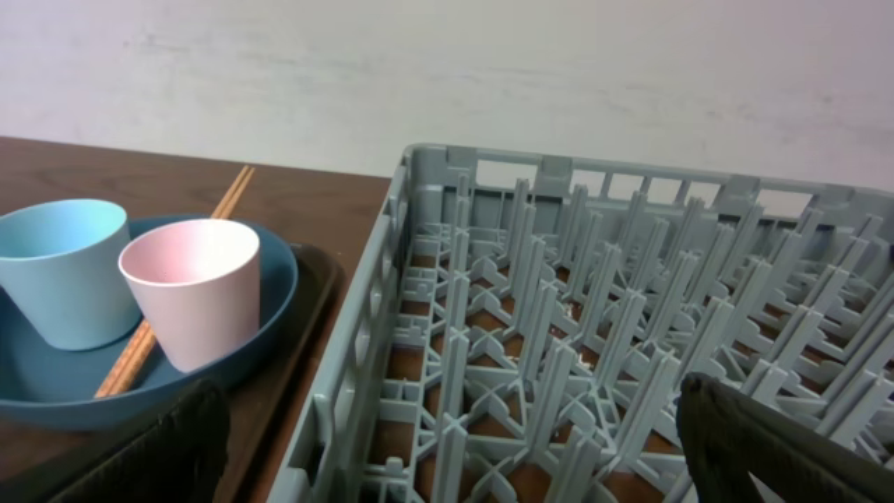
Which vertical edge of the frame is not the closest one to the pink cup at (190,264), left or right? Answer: Right
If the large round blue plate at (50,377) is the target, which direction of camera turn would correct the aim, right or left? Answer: Left
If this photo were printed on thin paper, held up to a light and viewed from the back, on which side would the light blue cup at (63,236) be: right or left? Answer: Right
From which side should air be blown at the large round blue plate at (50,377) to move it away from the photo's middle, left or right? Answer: Right
